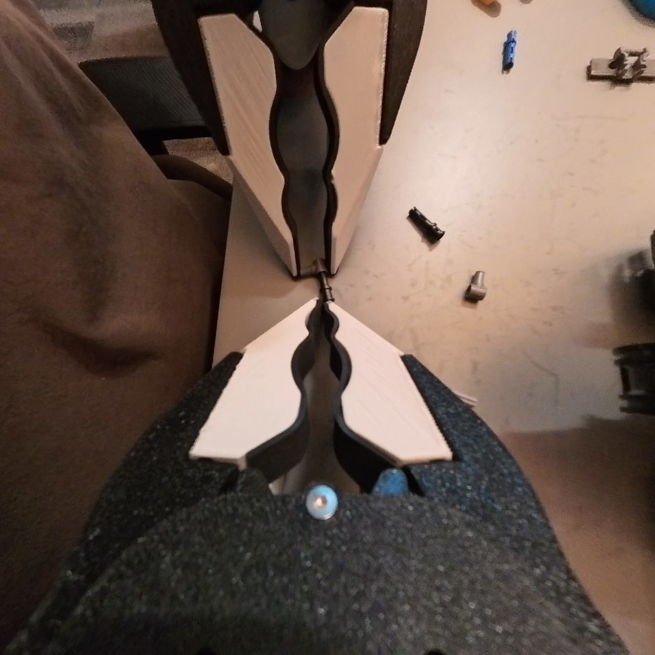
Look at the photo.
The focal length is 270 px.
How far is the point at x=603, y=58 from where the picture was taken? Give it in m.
0.170
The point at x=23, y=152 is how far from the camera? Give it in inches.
4.1
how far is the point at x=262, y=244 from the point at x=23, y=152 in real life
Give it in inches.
4.0
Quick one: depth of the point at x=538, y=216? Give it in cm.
15.6
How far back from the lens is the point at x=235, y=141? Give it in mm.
113
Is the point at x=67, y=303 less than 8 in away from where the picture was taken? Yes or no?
yes
